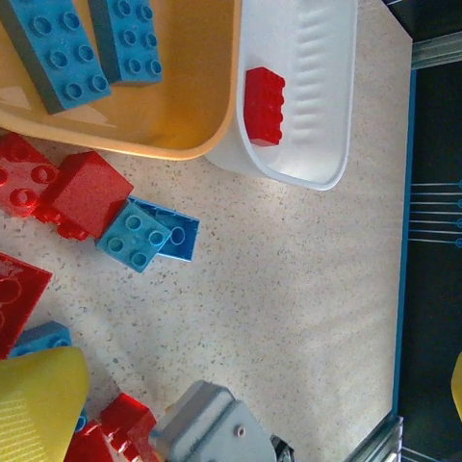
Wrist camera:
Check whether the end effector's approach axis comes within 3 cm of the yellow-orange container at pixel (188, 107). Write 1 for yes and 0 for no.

0

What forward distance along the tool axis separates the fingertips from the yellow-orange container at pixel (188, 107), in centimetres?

Roughly 19.7 cm

